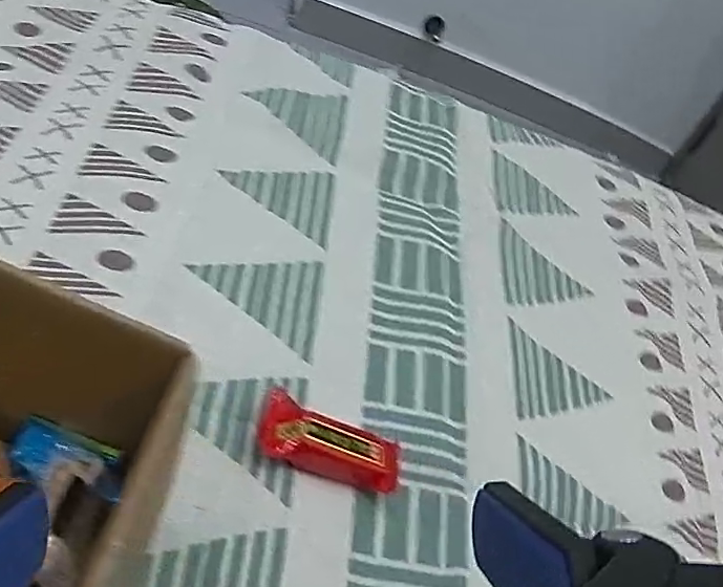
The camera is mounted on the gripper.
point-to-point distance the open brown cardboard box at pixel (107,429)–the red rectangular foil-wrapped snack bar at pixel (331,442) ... 10.7 centimeters
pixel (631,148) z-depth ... 164.4 centimeters
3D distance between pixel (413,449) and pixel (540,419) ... 8.2 centimeters
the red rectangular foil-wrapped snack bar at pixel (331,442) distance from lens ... 32.1 centimeters
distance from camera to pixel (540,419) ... 39.7 centimeters
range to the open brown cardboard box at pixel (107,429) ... 24.3 centimeters
